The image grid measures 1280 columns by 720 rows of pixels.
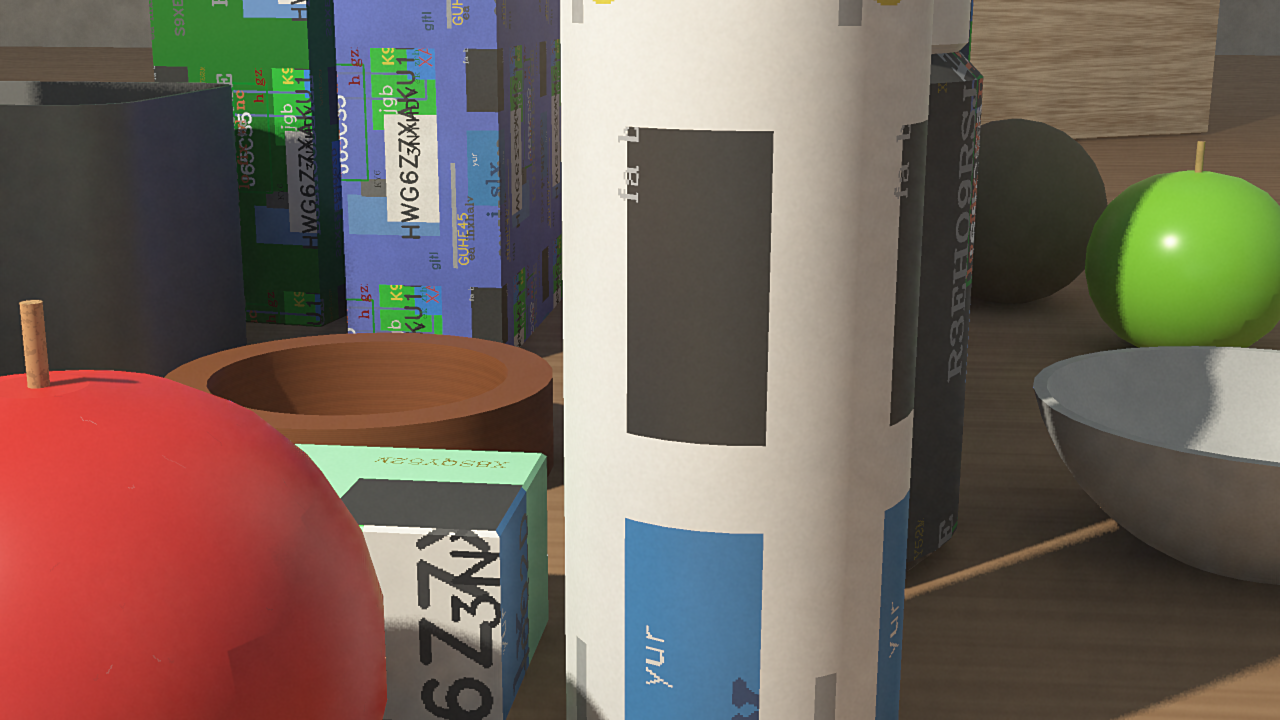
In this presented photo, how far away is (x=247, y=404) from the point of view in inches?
15.81

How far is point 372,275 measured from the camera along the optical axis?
1.588 ft

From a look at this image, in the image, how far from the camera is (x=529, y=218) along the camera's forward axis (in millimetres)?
523

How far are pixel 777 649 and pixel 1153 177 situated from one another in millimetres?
342

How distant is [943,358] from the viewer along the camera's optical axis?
0.991 ft

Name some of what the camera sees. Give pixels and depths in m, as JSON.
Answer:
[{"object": "ball", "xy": [1032, 211], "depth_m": 0.553}]

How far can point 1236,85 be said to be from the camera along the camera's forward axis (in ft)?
6.823

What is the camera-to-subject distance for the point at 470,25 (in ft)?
1.513

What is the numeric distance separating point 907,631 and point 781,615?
0.284 ft

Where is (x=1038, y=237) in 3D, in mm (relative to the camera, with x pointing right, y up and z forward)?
(148, 46, 555)

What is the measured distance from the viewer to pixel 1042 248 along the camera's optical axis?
0.557m

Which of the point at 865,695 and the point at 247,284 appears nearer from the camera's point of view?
the point at 865,695

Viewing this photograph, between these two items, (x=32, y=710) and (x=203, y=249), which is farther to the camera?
(x=203, y=249)

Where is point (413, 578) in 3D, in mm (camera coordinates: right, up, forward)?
(-37, -36, 243)

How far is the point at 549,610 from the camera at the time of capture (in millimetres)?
296

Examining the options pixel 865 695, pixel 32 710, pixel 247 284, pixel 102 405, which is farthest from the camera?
pixel 247 284

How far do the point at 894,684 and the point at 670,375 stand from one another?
0.064 metres

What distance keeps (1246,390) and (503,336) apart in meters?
0.228
